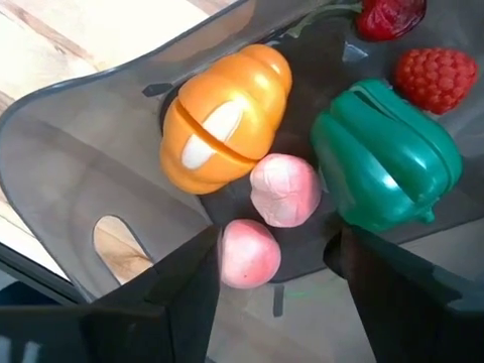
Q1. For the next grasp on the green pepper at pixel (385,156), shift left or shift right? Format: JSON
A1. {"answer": "right"}

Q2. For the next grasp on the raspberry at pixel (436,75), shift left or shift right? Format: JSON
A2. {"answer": "right"}

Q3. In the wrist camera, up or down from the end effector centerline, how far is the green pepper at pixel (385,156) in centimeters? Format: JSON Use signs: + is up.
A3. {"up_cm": 2.5}

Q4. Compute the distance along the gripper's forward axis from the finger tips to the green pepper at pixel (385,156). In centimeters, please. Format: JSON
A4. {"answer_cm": 0.8}

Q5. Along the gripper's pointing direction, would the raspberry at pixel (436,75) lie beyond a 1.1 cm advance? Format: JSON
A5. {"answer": true}

